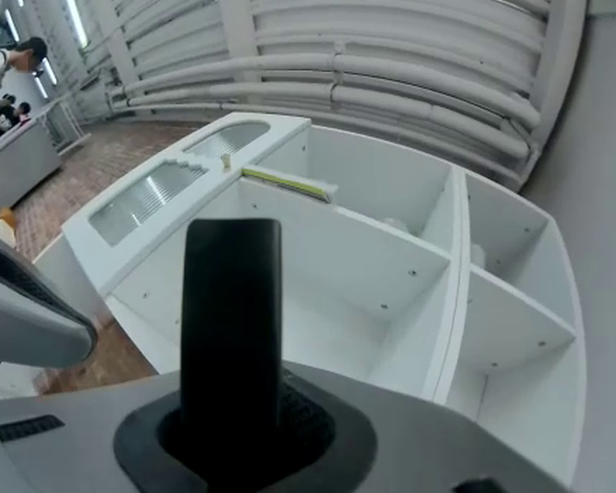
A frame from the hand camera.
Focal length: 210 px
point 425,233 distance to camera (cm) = 54.6
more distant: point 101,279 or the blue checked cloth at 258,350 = can't see any blue checked cloth
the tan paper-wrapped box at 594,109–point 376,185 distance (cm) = tan paper-wrapped box not visible
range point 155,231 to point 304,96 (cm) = 116.3
